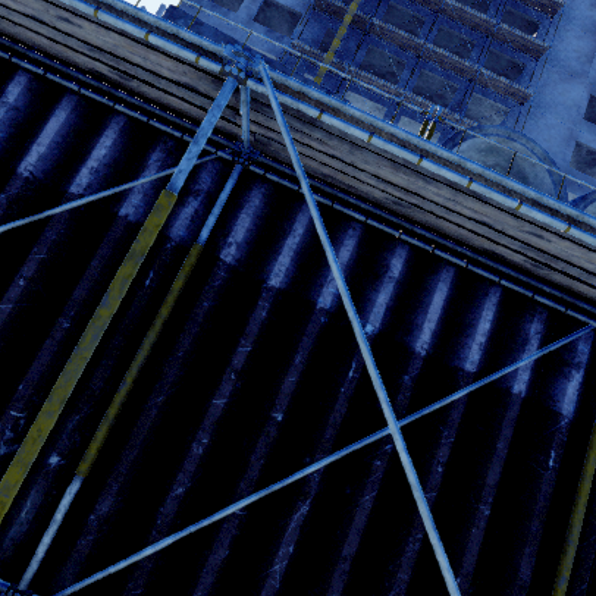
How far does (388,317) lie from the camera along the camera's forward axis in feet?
14.8

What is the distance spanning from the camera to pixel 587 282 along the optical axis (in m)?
4.04

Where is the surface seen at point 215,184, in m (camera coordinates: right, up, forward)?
(-0.79, 1.11, 4.44)

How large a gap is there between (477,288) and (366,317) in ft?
3.90

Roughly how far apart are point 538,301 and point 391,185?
2.02m

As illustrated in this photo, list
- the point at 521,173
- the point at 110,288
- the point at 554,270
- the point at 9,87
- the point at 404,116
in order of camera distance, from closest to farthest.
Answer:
1. the point at 110,288
2. the point at 554,270
3. the point at 9,87
4. the point at 521,173
5. the point at 404,116

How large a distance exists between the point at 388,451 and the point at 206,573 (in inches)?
68.9

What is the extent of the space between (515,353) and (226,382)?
2.74 meters

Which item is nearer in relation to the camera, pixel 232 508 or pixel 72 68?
pixel 232 508

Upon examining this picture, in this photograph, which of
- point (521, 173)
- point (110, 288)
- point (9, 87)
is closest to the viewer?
point (110, 288)

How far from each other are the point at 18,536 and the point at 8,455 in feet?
1.98

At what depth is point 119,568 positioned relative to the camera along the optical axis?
401cm

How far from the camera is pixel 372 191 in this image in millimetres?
4047

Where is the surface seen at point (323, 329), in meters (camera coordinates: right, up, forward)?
(0.25, -0.26, 4.42)

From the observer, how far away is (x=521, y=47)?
101 ft

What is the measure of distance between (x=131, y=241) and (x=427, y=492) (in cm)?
347

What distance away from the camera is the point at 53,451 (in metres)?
4.11

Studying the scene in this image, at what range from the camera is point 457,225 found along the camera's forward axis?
13.1 ft

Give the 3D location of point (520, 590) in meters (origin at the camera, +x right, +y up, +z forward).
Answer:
(1.91, -2.45, 4.33)

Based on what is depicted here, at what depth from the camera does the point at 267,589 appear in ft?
13.7

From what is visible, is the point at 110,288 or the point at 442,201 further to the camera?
the point at 442,201

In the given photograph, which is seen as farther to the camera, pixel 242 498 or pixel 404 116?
pixel 404 116

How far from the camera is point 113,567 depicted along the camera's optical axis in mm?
4007
